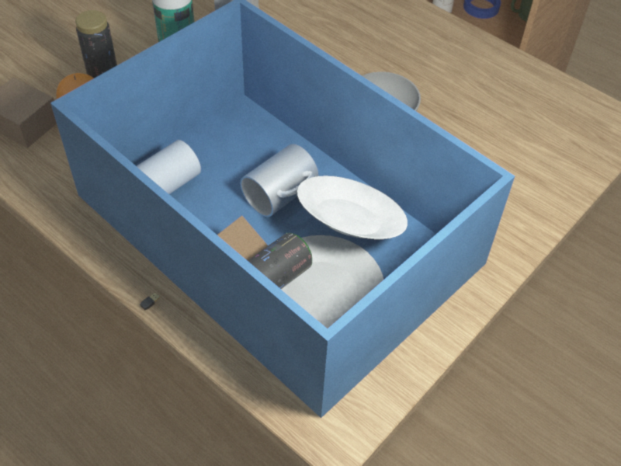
1. Find the depth of point (225, 322).
A. 0.85 m
B. 0.39 m
C. 1.26 m
D. 0.58 m
C.
2. 1.9 m: is the jar seen at (95, 43) farther than that from the camera?
A. Yes
B. No
B.
3. Give the depth of the plate seen at (352, 207) relative to the camera.
A. 2.99 m
B. 1.36 m
C. 6.54 m
B.
4. Please tell me the depth of the USB stick seen at (149, 301) as seen from the camera.
A. 1.30 m
B. 0.60 m
A.
5. distance the USB stick seen at (149, 301) and the jar seen at (95, 43)
A. 0.53 m
B. 2.12 m
C. 4.22 m
D. 1.06 m
A.
6. what is distance of the mug seen at (278, 179) to the camera
A. 2.96 m
B. 6.36 m
C. 13.70 m
D. 1.37 m
D.
7. Depth of point (10, 14) from the viewer?
A. 4.07 m
B. 2.67 m
C. 1.75 m
D. 1.15 m
C.
8. So how far away from us is point (151, 102) in this picture?
A. 1.42 m
B. 0.72 m
A.
